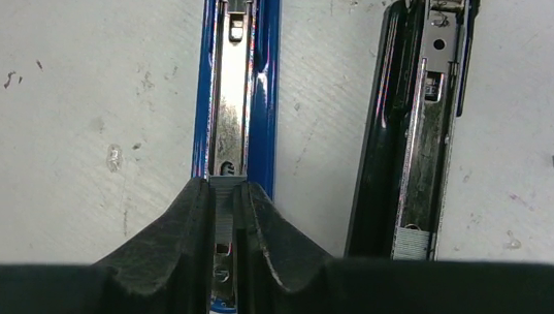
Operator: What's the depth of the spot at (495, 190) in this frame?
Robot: 196 mm
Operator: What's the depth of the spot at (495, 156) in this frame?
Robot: 195 mm
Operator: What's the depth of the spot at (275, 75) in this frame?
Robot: 183 mm
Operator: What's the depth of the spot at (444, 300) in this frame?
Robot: 34 mm
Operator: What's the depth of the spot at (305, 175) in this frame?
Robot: 196 mm
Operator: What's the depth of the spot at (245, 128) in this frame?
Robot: 161 mm
